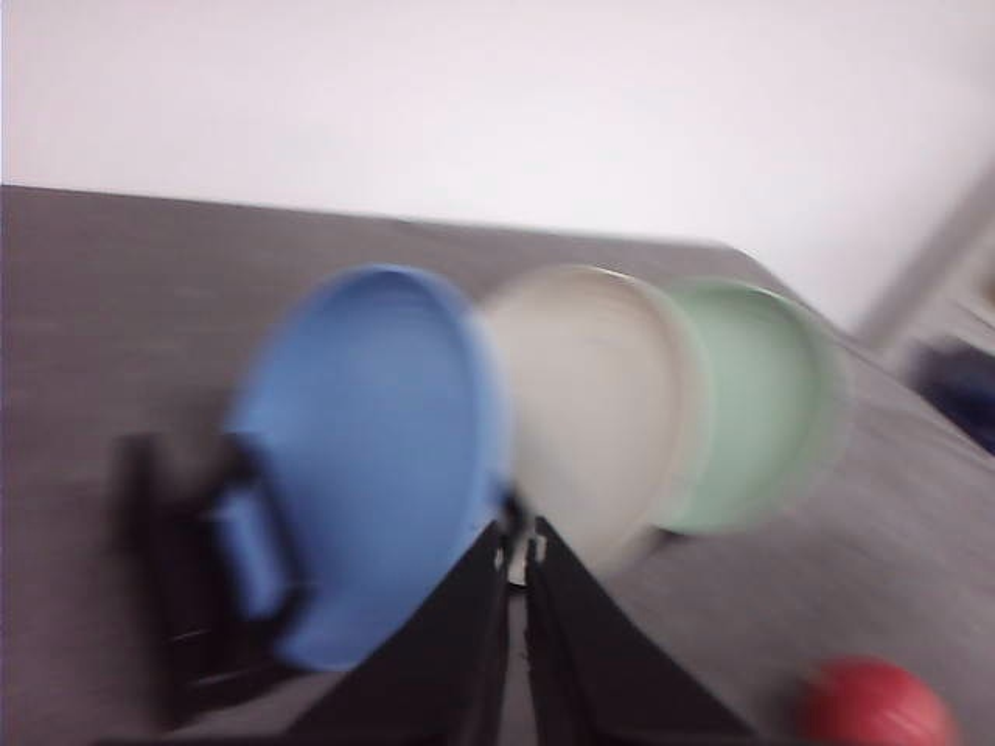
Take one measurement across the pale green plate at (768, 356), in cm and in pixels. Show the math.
Actual span: about 18.0 cm
Opposite edges: (745, 524), (756, 288)
Span in pixels = sqrt((756 - 745)^2 + (524 - 288)^2) = 236 px
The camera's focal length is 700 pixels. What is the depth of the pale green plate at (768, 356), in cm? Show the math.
Depth = focal length * actual span / span in pixels = 700 * 18.0 / 236 = 53.4 cm
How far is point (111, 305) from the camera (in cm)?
53.7
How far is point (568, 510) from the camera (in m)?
0.45
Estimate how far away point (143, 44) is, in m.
0.58
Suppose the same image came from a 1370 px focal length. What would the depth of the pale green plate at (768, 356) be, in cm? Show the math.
Depth = focal length * actual span / span in pixels = 1370 * 18.0 / 236 = 104.5 cm
